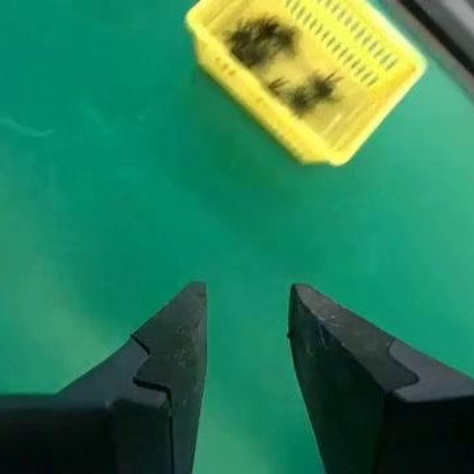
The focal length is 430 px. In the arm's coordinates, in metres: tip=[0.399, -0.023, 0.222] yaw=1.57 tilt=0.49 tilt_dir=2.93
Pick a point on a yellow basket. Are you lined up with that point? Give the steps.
Yellow basket: pixel (353, 46)
Going straight down, the gripper lands at: (198, 294)
Error right in the image ≈ 0.124 m
Error up in the image ≈ 0.202 m
Image right, in the arm's axes = (cos(yaw), sin(yaw)) = (cos(1.57), sin(1.57)) = (0.001, 1.000)
Image up, in the arm's axes = (-sin(yaw), cos(yaw)) = (-1.000, 0.001)
Move = error right × image right + error up × image up = 0.124 × (0.001, 1.000) + 0.202 × (-1.000, 0.001) = (-0.202, 0.124) m
Target = tip + move = (0.399, -0.023) + (-0.202, 0.124) = (0.197, 0.101) m
Distance to move = √((-0.202)² + 0.124²) = 0.237 m
Lined up (within 0.02 m)? 0.237 ≥ 0.02, so no
